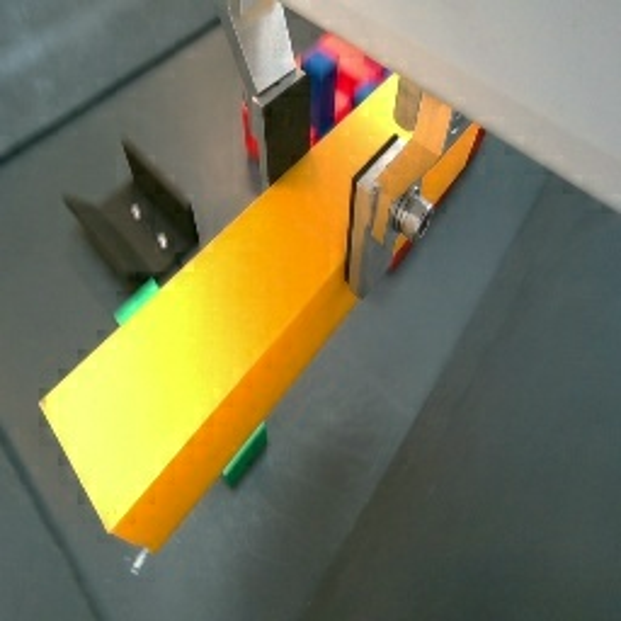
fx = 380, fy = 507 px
The spot at (144, 270) is at a depth of 39.7 centimeters.
A straight line from the spot at (156, 280) to the spot at (440, 61) would be 39.1 centimeters long.
Measured from the camera, the spot at (440, 61) is 6.7 centimeters away.
From where the picture was taken, the spot at (156, 280) is about 41.1 centimeters away.
